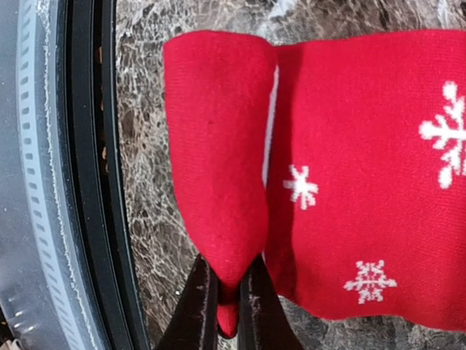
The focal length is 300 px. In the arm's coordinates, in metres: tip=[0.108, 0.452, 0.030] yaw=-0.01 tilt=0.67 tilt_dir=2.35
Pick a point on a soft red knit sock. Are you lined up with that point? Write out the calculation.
Soft red knit sock: at (381, 217)
Spot straight below the gripper: (229, 269)
Offset right in the picture ≈ 0.039 m
Offset up in the picture ≈ 0.018 m
Picture right, in the arm's axes = (cos(yaw), sin(yaw)) = (cos(-0.01), sin(-0.01)) = (1.000, -0.010)
Picture up, in the arm's axes = (-sin(yaw), cos(yaw)) = (0.010, 1.000)
Move = offset right × picture right + offset up × picture up = 0.039 × (1.000, -0.010) + 0.018 × (0.010, 1.000) = (0.039, 0.018) m
Goal = tip + move = (0.108, 0.452) + (0.039, 0.018) = (0.147, 0.470) m
Length of the move = √(0.039² + 0.018²) = 0.043 m
Lined up (within 0.02 m)? 0.043 ≥ 0.02, so no
